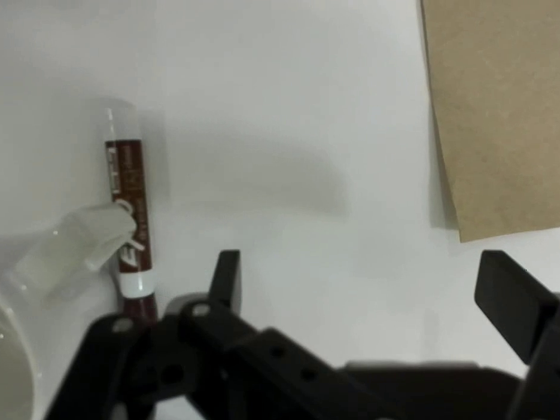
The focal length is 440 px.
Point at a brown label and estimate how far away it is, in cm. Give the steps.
Pixel: (124, 150)
Edge pixels: (123, 140), (137, 271)
Span in the image = sqrt((137 - 123)^2 + (271 - 140)^2) = 132 px
Actual span: about 6.5 cm
Distance = focal length * actual span / span in the image = 440 * 6.5 / 132 = 21.7 cm
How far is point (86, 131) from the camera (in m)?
0.219
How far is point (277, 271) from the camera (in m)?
0.221
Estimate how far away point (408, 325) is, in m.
0.219
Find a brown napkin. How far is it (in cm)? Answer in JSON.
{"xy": [541, 63], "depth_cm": 20.1}
